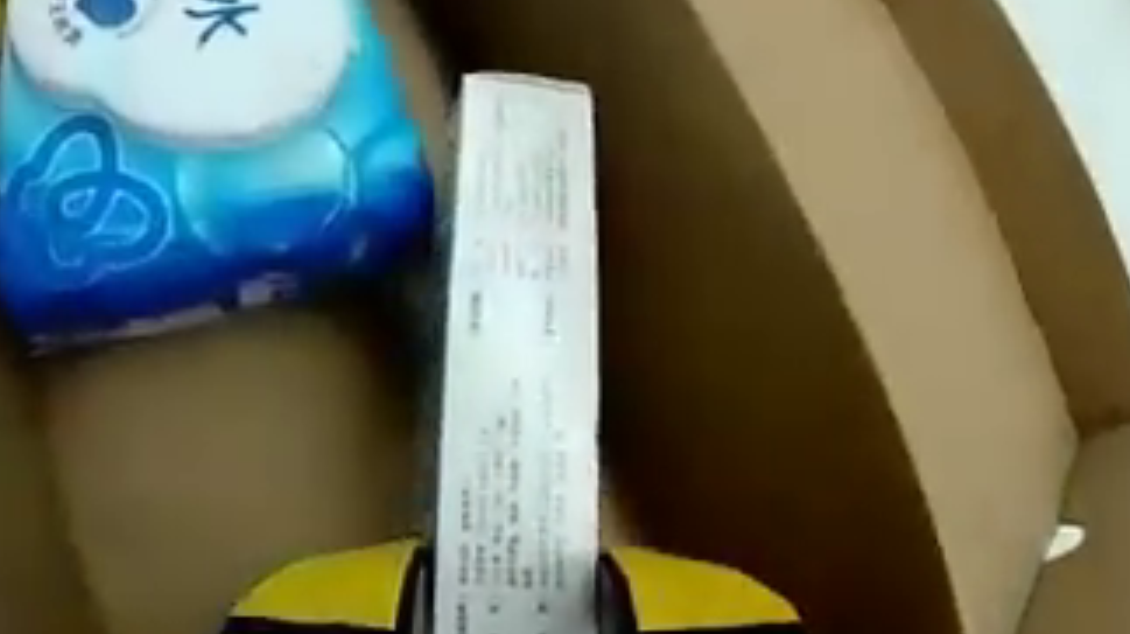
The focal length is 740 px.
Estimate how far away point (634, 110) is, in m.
0.160
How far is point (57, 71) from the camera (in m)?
0.128
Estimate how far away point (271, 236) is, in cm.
14.4
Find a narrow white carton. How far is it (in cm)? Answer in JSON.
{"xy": [516, 464], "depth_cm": 12.3}
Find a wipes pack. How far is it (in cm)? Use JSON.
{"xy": [204, 141], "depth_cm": 13.5}
